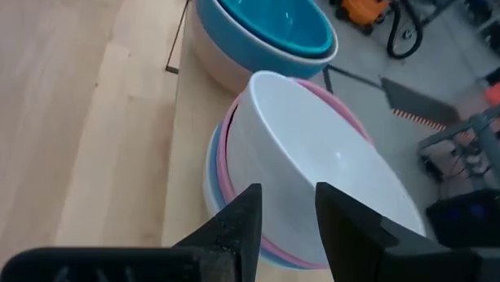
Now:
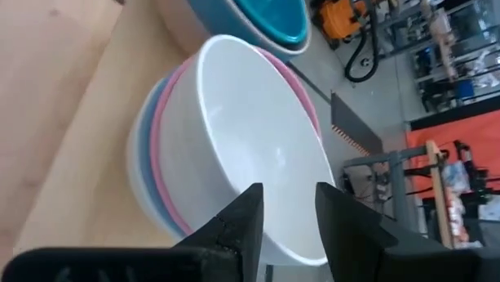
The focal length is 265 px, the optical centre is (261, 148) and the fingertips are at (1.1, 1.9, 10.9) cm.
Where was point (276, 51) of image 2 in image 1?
[310, 65]
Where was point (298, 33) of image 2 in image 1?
[326, 40]
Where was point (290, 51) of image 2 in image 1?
[323, 60]
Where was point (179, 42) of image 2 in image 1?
[228, 88]
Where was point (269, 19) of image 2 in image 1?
[295, 39]
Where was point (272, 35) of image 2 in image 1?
[302, 53]
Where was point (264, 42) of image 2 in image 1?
[298, 62]
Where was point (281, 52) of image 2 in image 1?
[315, 64]
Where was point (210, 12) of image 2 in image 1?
[247, 55]
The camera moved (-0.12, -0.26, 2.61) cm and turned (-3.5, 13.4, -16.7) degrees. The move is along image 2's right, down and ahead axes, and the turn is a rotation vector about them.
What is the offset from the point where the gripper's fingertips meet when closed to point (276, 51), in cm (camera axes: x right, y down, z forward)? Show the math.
In image 1: (310, 65)
Lens distortion: small
With the camera's turn undone = (310, 65) rotated by (3.5, -13.4, 16.7) degrees = (273, 58)
Parallax in y = 58 - 51 = 7 px, too small to triangulate
Estimated depth ~ 23.6 cm
Right of the camera = (x - centre x) * depth / focal length = (276 - 261) * 23.6 / 265 = 1.3 cm
Down from the camera = (y - centre y) * depth / focal length = (51 - 148) * 23.6 / 265 = -8.6 cm
From the fingertips = (right, down, depth) - fingertips = (1.3, -8.6, 23.6) - (1.1, 1.9, 10.9) = (0.2, -10.5, 12.7) cm
Between the fingers? no
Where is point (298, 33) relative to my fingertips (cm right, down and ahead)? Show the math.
In image 1: (326, 40)
Lens distortion: small
With the camera's turn undone = (326, 40) rotated by (3.5, -13.4, 16.7) degrees = (294, 40)
Parallax in y = 40 - 33 = 7 px, too small to triangulate
Estimated depth ~ 27.3 cm
Right of the camera = (x - centre x) * depth / focal length = (298 - 261) * 27.3 / 265 = 3.8 cm
Down from the camera = (y - centre y) * depth / focal length = (33 - 148) * 27.3 / 265 = -11.8 cm
From the fingertips = (right, down, depth) - fingertips = (3.8, -11.8, 27.3) - (1.1, 1.9, 10.9) = (2.7, -13.7, 16.4) cm
Between the fingers? no
